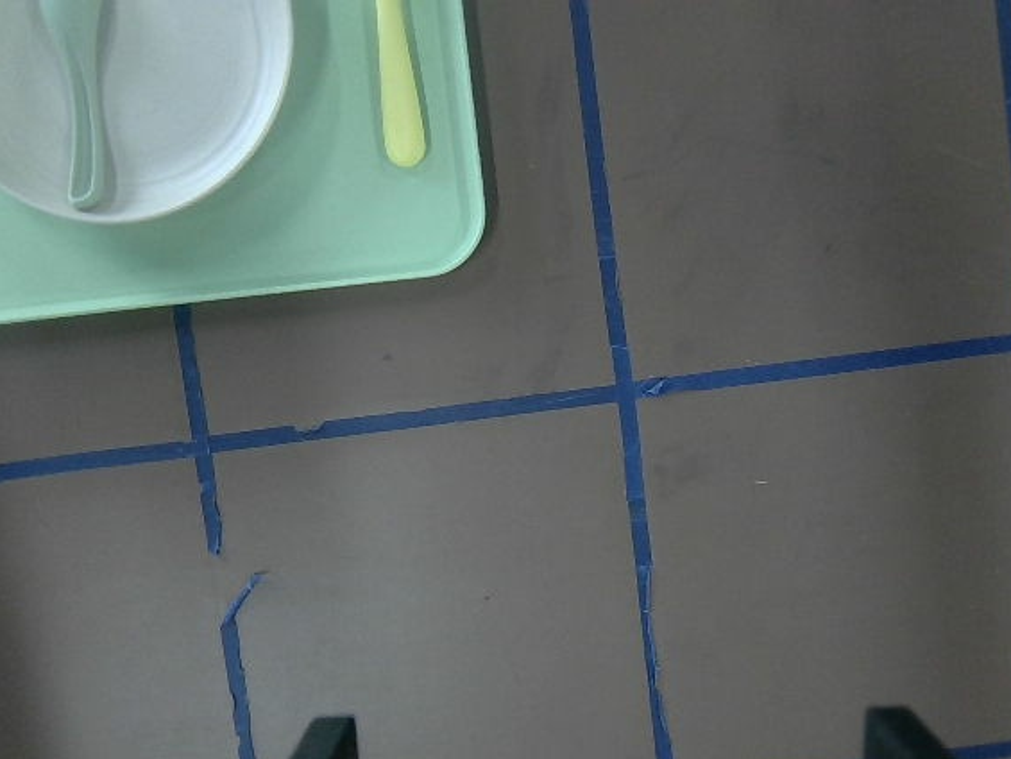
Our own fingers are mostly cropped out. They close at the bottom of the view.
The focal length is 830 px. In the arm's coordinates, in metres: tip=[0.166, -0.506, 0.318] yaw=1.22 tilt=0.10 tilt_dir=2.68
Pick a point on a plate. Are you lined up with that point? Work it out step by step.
Plate: at (192, 70)
Spot straight below the gripper: (564, 528)
Offset right in the picture ≈ -0.200 m
Offset up in the picture ≈ 0.262 m
Picture right, in the arm's axes = (cos(yaw), sin(yaw)) = (cos(1.22), sin(1.22)) = (0.344, 0.939)
Picture up, in the arm's axes = (-sin(yaw), cos(yaw)) = (-0.939, 0.344)
Move = offset right * picture right + offset up * picture up = -0.200 * (0.344, 0.939) + 0.262 * (-0.939, 0.344) = (-0.315, -0.098) m
Target = tip + move = (0.166, -0.506) + (-0.315, -0.098) = (-0.149, -0.604) m
Distance to move = sqrt((-0.315)^2 + (-0.098)^2) = 0.330 m
Lined up (within 0.02 m)? 0.330 >= 0.02, so no
